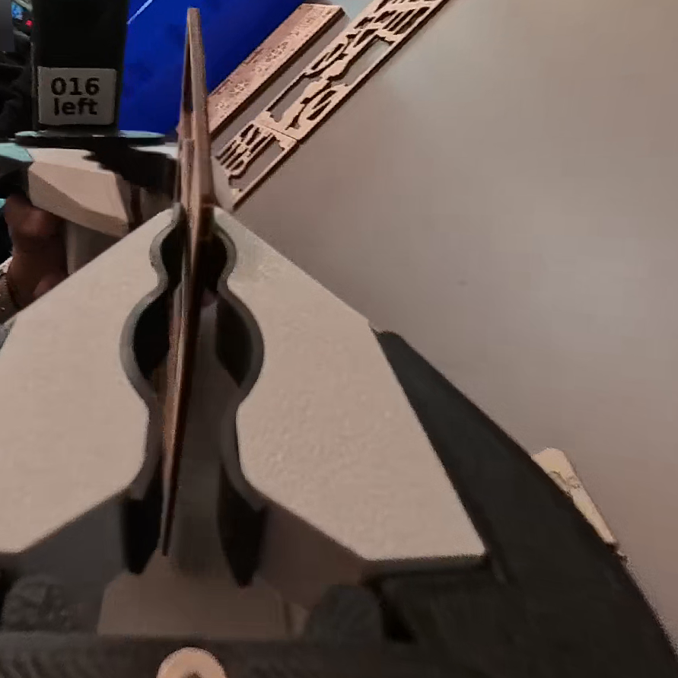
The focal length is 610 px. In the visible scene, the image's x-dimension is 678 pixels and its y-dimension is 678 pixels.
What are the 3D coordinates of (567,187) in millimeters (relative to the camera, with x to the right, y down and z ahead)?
(75, -56, 237)

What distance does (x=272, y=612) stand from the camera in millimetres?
198

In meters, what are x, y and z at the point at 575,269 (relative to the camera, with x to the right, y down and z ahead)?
(0.069, -0.024, 0.215)

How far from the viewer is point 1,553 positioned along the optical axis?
0.06 meters

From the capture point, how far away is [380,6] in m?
0.44

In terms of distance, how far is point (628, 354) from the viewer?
18.9 centimetres

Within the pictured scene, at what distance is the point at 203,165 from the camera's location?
0.12 m

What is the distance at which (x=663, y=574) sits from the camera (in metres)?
0.16

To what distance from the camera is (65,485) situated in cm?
6.7

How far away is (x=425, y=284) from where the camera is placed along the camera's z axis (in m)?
0.25

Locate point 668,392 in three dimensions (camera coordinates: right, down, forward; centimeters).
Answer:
(7.6, 1.1, 17.8)

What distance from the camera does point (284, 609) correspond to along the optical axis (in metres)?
0.20
